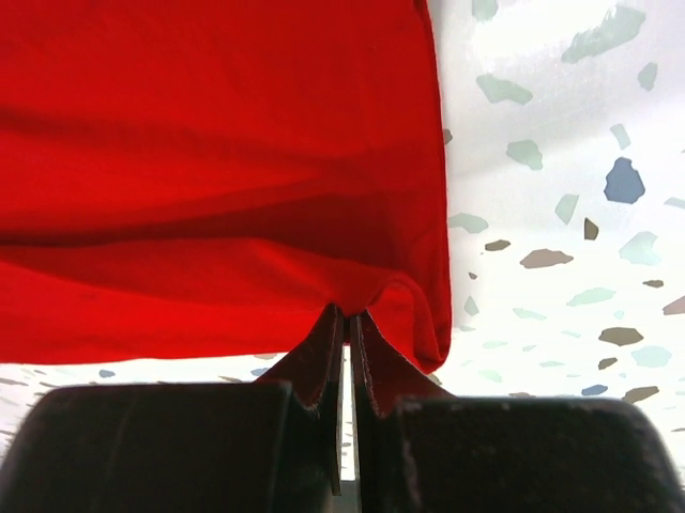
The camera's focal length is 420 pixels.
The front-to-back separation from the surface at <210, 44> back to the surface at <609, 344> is nine centimetres.
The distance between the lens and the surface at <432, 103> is fourteen centimetres.
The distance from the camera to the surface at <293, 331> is twenty-four centimetres.
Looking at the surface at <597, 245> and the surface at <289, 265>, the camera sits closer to the surface at <597, 245>.
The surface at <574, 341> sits twenty-two centimetres from the camera.
